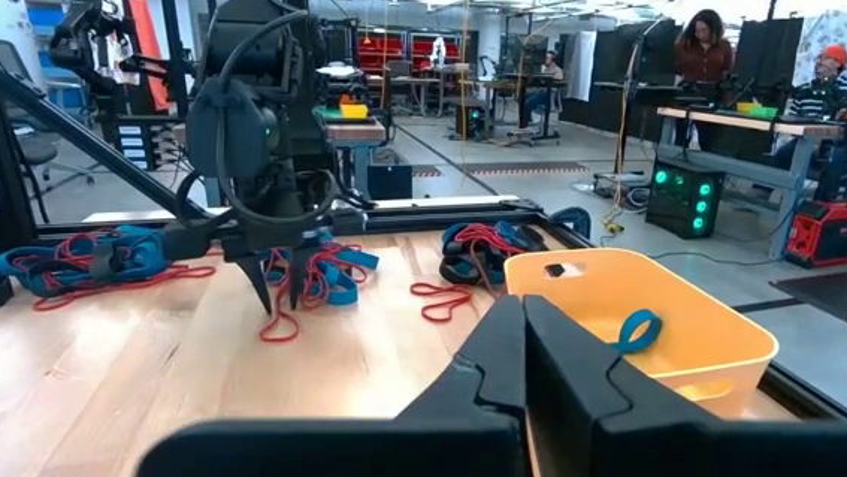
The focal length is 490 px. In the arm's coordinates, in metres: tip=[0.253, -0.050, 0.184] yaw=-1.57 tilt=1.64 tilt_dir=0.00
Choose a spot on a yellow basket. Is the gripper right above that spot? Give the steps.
Yellow basket: at (729, 344)
Where the gripper would land: below the picture
Offset right in the picture ≈ 0.194 m
Offset up in the picture ≈ 0.229 m
Picture right, in the arm's axes = (cos(yaw), sin(yaw)) = (cos(-1.57), sin(-1.57)) = (0.001, -1.000)
Picture up, in the arm's axes = (-sin(yaw), cos(yaw)) = (1.000, 0.001)
Move = offset right × picture right + offset up × picture up = 0.194 × (0.001, -1.000) + 0.229 × (1.000, 0.001) = (0.229, -0.194) m
Target = tip + move = (0.253, -0.050) + (0.229, -0.194) = (0.482, -0.244) m
Distance to move = √(0.229² + (-0.194)²) = 0.300 m
Lined up (within 0.02 m)? 0.300 ≥ 0.02, so no
